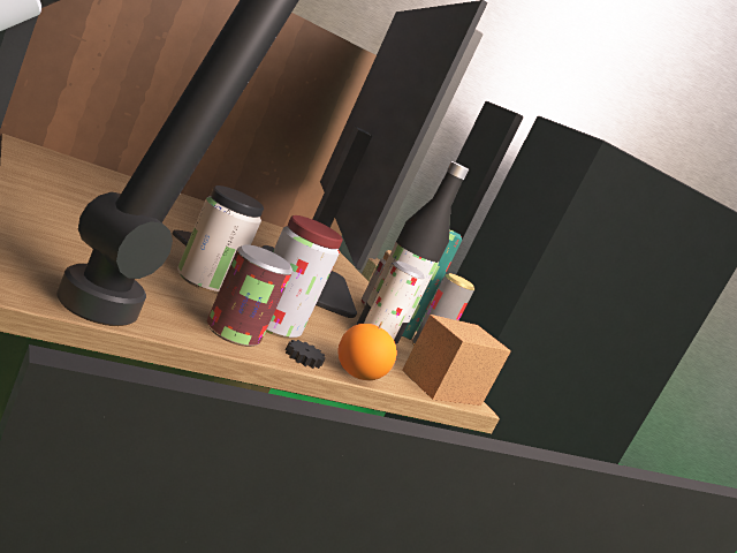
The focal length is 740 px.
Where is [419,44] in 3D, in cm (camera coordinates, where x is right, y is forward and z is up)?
(7.9, 115.2, 35.9)

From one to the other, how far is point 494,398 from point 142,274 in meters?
1.825

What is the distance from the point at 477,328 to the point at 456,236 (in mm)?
175

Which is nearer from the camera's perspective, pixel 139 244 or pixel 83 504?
pixel 83 504

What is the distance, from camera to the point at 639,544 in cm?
70.1

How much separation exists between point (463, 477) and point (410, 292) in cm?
56.2

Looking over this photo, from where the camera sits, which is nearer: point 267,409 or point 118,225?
point 267,409

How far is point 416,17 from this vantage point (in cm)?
125.9

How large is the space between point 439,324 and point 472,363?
73 mm

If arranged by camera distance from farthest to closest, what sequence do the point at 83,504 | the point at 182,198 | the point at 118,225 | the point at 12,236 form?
the point at 182,198 → the point at 12,236 → the point at 118,225 → the point at 83,504

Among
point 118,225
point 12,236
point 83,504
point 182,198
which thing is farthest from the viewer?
point 182,198

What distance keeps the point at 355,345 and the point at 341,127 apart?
737 mm

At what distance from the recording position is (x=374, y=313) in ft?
3.700

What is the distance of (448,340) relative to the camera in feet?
3.431

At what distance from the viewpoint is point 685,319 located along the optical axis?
8.835ft

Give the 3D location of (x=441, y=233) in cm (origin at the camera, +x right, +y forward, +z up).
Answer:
(11.4, 115.6, 6.7)

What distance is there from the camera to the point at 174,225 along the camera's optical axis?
1275 millimetres

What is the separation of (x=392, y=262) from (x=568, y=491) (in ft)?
1.976

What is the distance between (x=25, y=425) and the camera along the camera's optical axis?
409mm

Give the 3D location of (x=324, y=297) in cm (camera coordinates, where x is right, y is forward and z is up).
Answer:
(-7.4, 123.5, -3.5)

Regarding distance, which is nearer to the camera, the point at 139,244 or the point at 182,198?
the point at 139,244

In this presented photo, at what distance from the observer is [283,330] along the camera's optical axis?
1001 millimetres

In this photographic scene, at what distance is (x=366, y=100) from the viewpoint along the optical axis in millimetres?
1402
